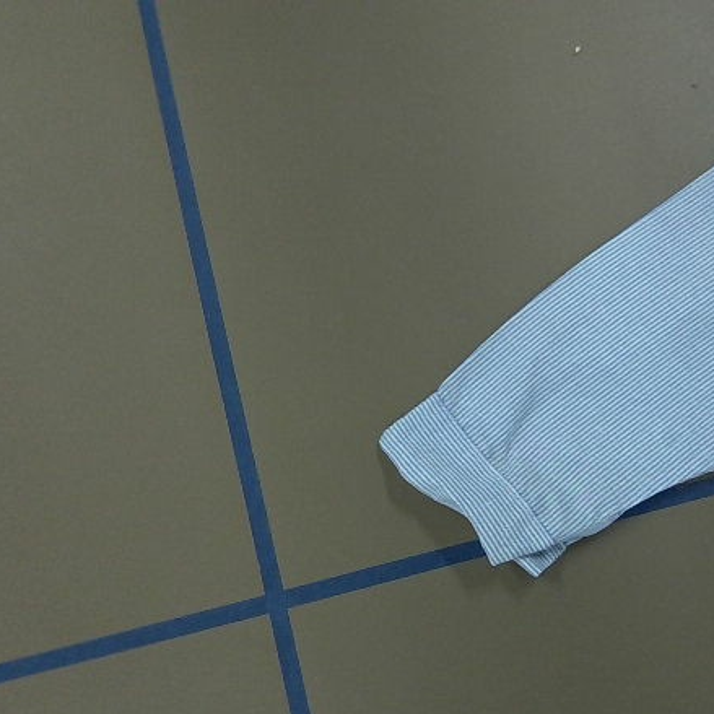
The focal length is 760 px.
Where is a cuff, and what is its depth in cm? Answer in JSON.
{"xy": [430, 448], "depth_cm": 42.5}
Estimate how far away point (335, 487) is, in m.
0.425
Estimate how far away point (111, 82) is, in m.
0.450
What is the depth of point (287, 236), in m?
0.443
